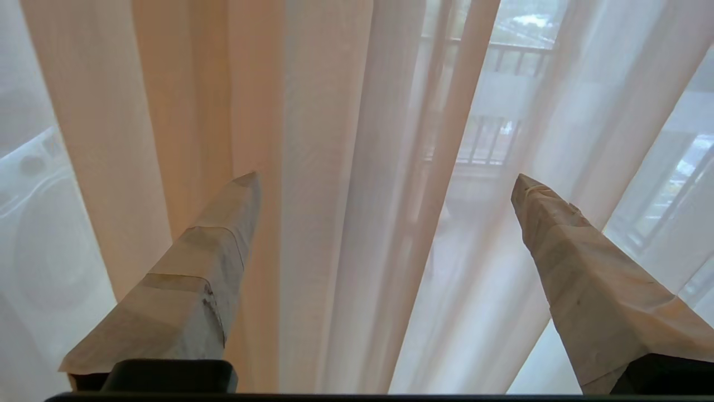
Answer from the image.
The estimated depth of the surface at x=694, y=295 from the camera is 702 mm.
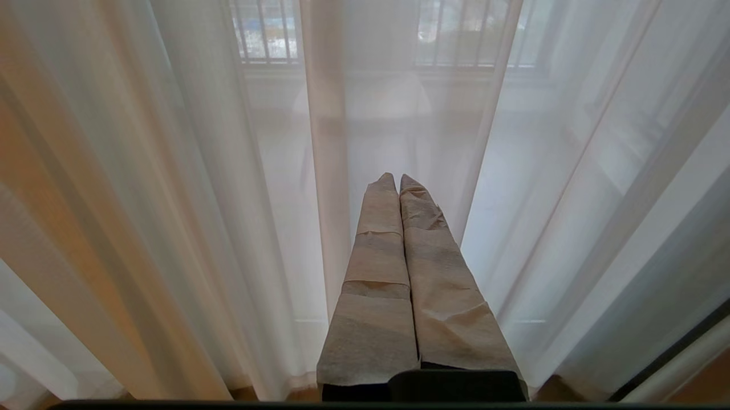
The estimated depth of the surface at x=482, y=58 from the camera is 520 mm.
